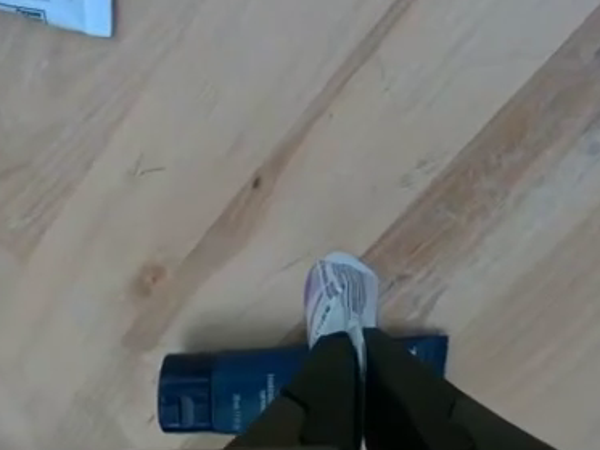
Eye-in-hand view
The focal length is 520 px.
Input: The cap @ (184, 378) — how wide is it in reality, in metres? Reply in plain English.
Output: Around 0.019 meters across.
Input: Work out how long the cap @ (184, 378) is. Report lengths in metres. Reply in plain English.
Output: close to 0.027 meters
